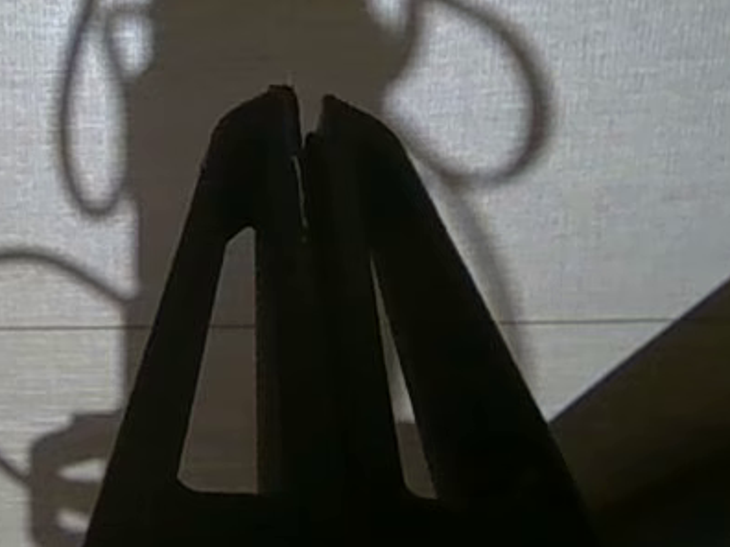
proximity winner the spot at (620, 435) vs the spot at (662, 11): spot at (662, 11)
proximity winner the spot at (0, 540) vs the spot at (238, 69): spot at (238, 69)
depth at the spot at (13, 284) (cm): 48.2
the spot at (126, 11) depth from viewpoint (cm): 44.5
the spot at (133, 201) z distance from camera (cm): 47.4
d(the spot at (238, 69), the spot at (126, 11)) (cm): 4.8
